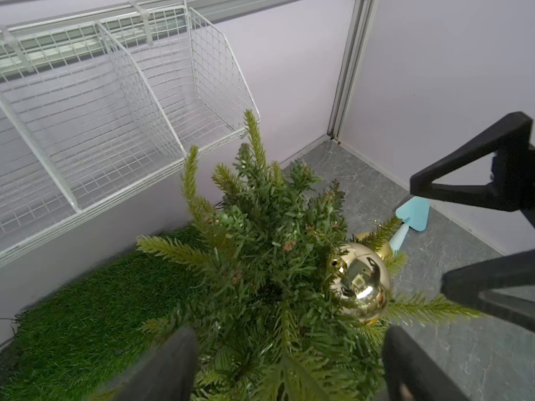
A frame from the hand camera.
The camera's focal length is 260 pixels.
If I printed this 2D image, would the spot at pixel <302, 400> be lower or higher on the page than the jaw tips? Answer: Lower.
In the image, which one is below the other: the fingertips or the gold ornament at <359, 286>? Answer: The fingertips.
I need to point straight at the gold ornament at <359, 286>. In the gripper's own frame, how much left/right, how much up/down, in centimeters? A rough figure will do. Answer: Right by 5 cm, down by 5 cm.
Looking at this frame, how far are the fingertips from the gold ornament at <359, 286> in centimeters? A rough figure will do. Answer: Approx. 10 cm.
